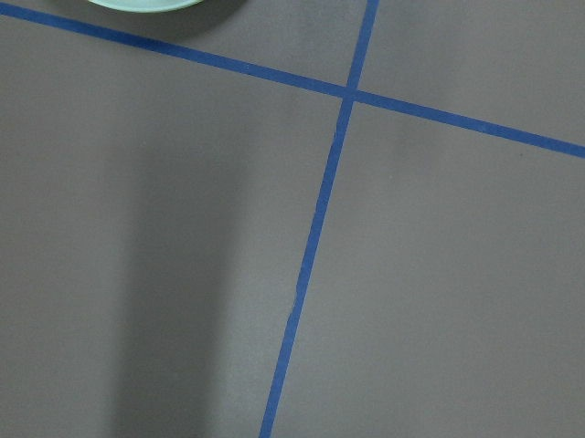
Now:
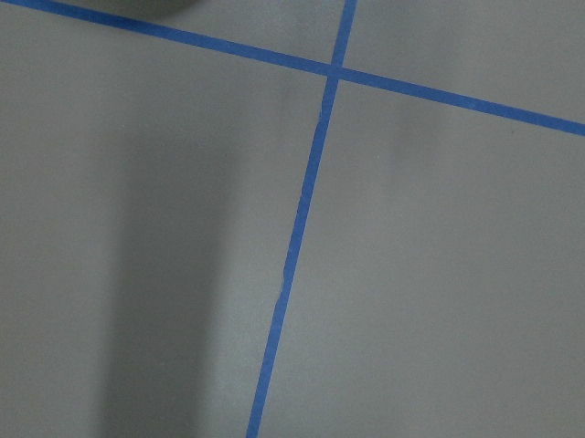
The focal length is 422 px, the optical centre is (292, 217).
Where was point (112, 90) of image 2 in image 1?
[134, 108]
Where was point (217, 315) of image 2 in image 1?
[230, 328]
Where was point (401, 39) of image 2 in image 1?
[414, 64]
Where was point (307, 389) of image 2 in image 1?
[317, 402]
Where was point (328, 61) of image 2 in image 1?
[343, 84]
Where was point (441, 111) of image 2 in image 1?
[452, 133]
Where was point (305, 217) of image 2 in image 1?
[319, 234]
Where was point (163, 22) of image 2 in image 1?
[185, 43]
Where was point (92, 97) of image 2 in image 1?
[115, 114]
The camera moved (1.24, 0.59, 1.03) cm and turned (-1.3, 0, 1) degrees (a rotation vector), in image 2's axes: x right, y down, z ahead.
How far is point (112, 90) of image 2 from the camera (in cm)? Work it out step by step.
In image 1: (134, 108)
Lens distortion: small
Without the rotation = (134, 108) rotated by (1.3, 0, -1) degrees = (131, 101)
Disparity in x = 131 - 112 = 19 px
Pixels from centre = 131 - 292 = -161 px
Depth = (focal length · move right - pixels from centre · move ahead) / disparity = (422 · 1.24 - (-161) · 1.03) / 19 = (523.28 - (-165.83)) / 19 = 689.11 / 19 = 36.3 cm
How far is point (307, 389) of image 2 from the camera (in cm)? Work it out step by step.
In image 1: (317, 402)
Lens distortion: small
Without the rotation = (317, 402) rotated by (1.3, 0, -1) degrees = (320, 390)
Disparity in x = 320 - 307 = 13 px
Pixels from centre = 320 - 292 = 28 px
Depth = (focal length · move right - pixels from centre · move ahead) / disparity = (422 · 1.24 - 28 · 1.03) / 13 = (523.28 - 28.84) / 13 = 494.44 / 13 = 38.0 cm
